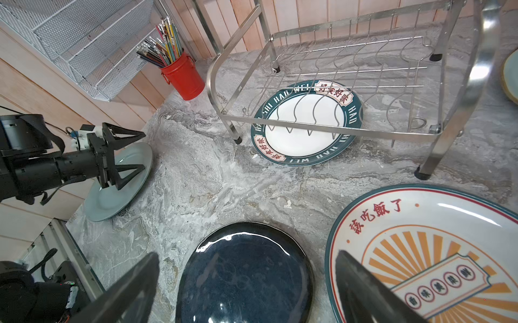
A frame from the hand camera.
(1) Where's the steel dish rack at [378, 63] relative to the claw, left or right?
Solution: Hmm, right.
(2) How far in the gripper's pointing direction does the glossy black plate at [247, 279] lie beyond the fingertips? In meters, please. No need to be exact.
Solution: Around 0.09 meters to go.
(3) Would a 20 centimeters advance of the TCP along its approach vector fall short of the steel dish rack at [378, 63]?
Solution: Yes.
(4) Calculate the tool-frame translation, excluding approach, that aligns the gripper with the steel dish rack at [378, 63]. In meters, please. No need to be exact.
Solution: Move the gripper 0.27 meters right and 0.08 meters up.
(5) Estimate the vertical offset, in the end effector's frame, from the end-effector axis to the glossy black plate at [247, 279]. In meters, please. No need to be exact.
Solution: The gripper should go 0.16 meters down.
